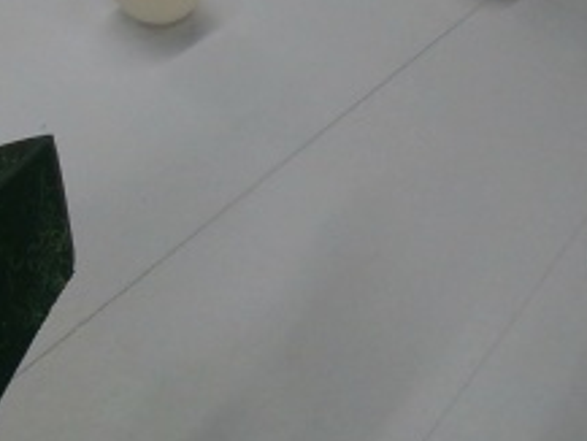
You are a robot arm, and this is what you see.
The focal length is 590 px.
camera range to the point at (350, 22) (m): 0.259
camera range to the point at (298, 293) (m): 0.179
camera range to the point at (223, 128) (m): 0.216
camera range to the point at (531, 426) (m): 0.161
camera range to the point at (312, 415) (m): 0.158
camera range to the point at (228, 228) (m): 0.191
